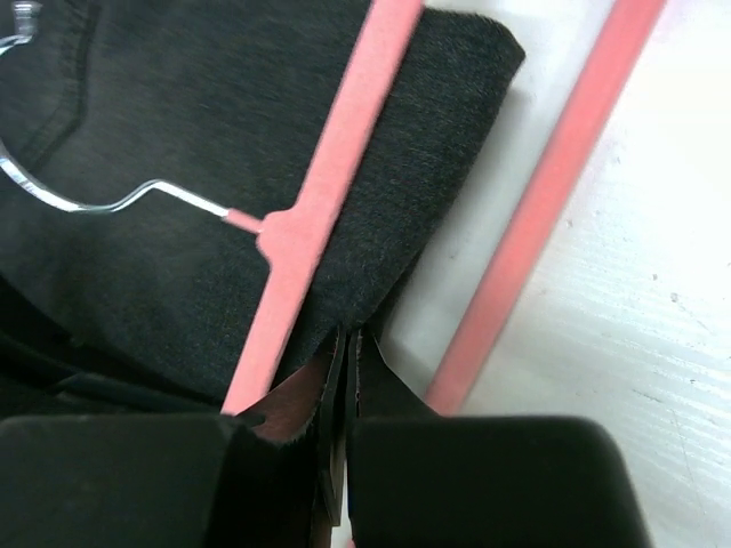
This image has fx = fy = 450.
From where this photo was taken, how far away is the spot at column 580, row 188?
Roughly 5.1 in from the viewpoint.
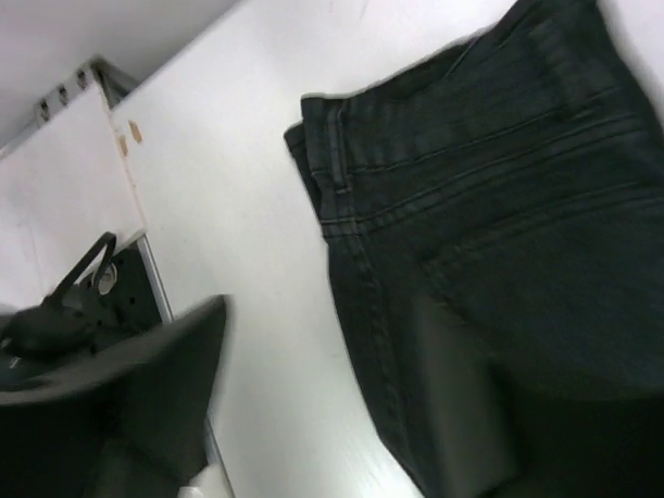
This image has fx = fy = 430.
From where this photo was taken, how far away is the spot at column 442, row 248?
Roughly 10.1 in from the viewpoint.
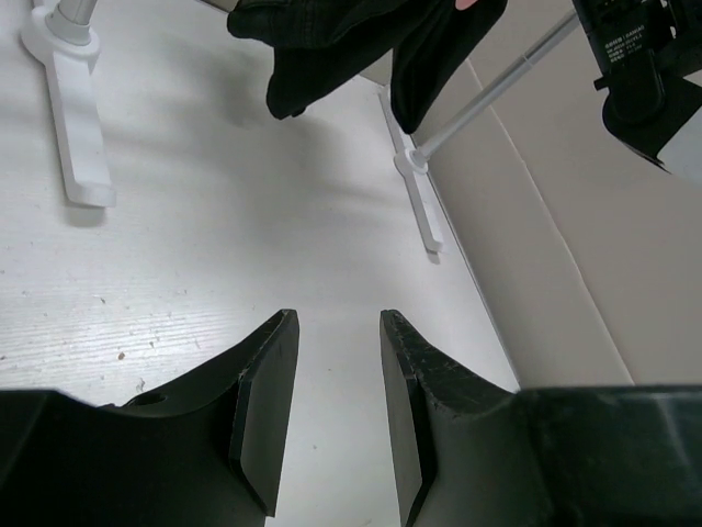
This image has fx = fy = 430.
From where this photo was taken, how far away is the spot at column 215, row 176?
Roughly 18.5 in from the viewpoint.
